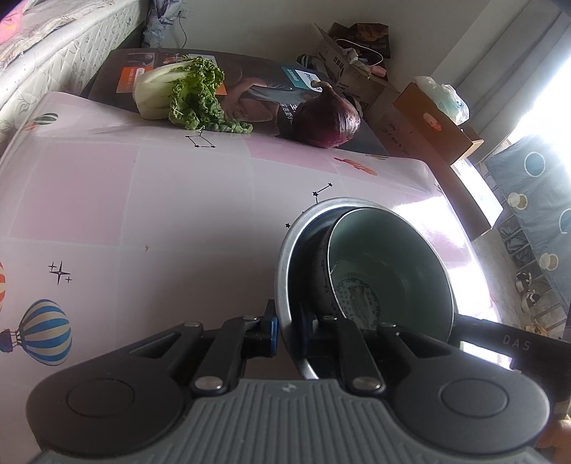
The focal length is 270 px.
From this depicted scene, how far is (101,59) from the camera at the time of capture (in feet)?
1.650

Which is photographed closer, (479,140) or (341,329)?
(341,329)

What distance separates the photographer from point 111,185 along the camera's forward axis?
17.4cm

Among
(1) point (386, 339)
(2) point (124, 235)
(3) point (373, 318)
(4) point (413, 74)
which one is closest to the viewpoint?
(1) point (386, 339)

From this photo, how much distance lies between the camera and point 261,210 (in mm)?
218

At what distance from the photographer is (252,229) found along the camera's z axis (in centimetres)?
20.5

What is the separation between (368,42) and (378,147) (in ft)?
3.815

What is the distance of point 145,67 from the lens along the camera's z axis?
1.139 feet

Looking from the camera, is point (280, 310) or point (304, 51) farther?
point (304, 51)

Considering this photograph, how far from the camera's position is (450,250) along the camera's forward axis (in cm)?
32.0

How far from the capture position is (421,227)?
31.2 cm

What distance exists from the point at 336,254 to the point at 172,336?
0.446 feet

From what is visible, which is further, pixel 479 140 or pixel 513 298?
pixel 513 298

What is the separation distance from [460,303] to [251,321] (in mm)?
289

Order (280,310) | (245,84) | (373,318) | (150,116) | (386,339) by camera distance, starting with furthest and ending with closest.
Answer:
1. (245,84)
2. (150,116)
3. (373,318)
4. (280,310)
5. (386,339)

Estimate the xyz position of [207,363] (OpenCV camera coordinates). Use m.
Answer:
(-0.023, 0.034, 0.068)

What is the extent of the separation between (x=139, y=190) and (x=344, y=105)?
30.4 centimetres

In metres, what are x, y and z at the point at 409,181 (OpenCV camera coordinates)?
(0.187, -0.096, 0.372)

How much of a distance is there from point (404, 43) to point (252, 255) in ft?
5.017

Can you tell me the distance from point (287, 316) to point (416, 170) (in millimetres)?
412

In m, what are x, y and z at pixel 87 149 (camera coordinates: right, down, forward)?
(-0.181, -0.085, 0.180)

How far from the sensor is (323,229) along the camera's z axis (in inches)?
6.83

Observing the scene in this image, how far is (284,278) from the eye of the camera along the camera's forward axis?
0.136 meters
